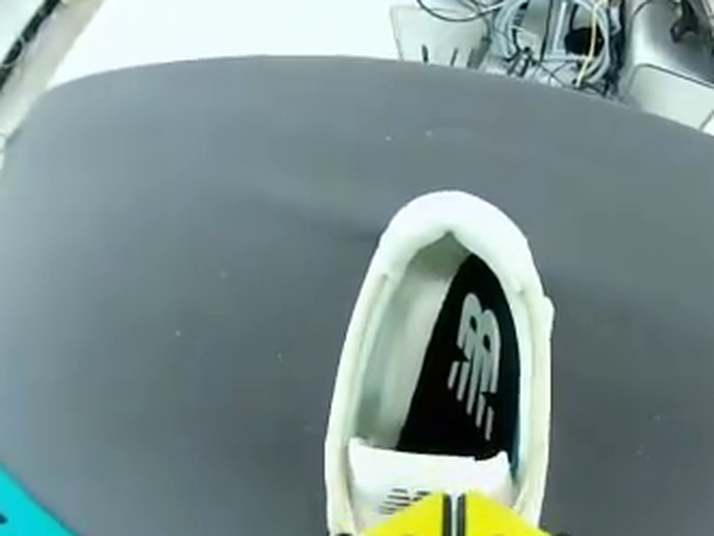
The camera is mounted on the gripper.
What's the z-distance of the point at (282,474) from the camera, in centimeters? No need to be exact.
24 cm.
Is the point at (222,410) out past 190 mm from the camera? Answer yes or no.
Yes.
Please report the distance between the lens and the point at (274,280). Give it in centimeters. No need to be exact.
28 cm.
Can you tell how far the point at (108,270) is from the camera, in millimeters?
319 mm.
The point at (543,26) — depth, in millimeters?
960 mm.
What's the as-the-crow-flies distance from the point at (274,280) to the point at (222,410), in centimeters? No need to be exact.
9 cm.
